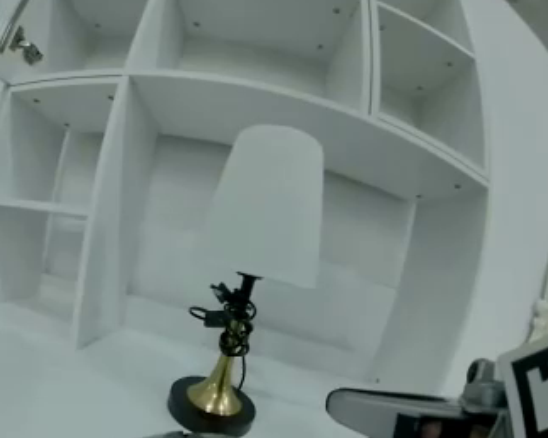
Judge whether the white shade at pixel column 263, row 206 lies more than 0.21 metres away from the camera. yep
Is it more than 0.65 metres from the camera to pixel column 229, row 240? nope
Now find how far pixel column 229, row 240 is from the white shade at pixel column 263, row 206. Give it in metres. approx 0.050 metres
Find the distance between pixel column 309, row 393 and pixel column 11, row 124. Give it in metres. About 0.851 metres.
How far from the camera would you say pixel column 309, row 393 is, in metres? Roughly 0.461 metres from the viewpoint.
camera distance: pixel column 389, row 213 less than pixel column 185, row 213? nope
